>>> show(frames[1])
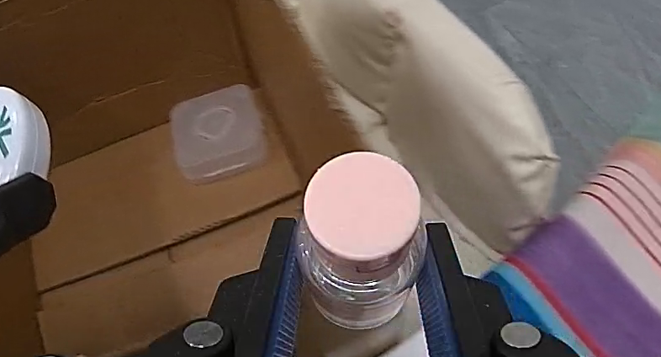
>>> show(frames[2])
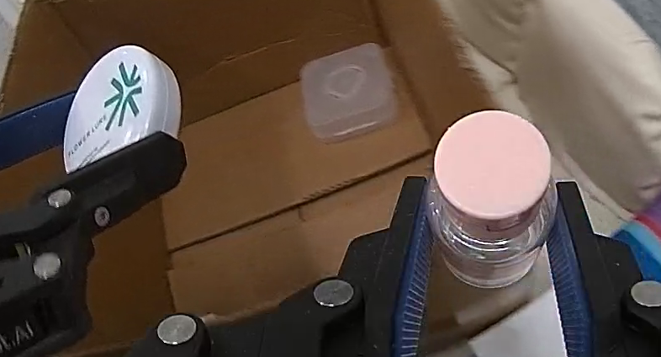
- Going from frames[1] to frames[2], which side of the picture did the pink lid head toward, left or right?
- Right
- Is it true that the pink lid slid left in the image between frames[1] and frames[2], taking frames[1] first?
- No
